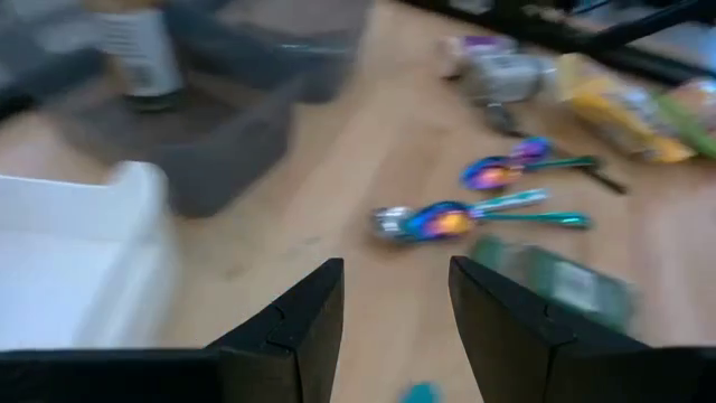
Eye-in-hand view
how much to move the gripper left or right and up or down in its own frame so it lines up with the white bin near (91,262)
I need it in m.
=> Left by 0.185 m and down by 0.059 m.
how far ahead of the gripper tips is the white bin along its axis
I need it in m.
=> ~0.109 m.
